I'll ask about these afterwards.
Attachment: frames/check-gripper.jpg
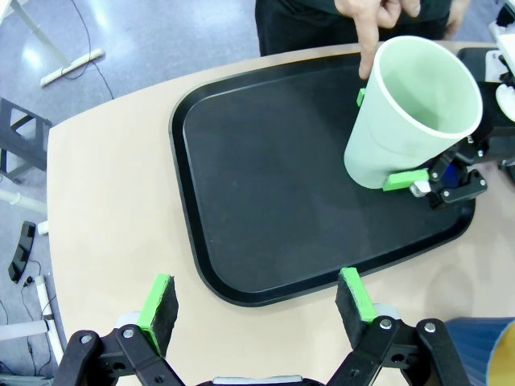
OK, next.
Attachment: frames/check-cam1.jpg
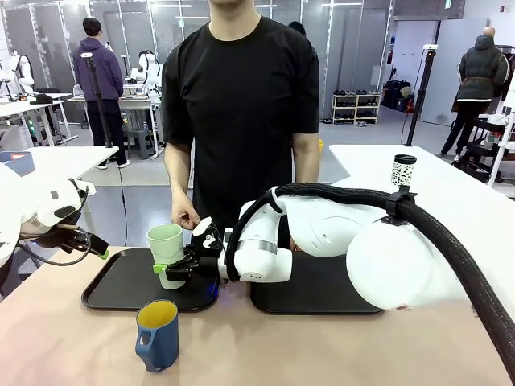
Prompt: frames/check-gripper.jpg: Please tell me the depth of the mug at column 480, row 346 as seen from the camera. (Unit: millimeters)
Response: about 180 mm

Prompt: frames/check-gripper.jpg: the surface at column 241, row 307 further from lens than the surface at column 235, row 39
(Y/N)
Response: N

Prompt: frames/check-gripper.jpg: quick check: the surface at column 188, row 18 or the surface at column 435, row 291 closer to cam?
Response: the surface at column 435, row 291

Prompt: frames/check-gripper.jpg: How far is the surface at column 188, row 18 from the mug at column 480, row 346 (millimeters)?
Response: about 1870 mm

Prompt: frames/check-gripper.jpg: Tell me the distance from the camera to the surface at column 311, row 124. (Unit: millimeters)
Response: about 331 mm

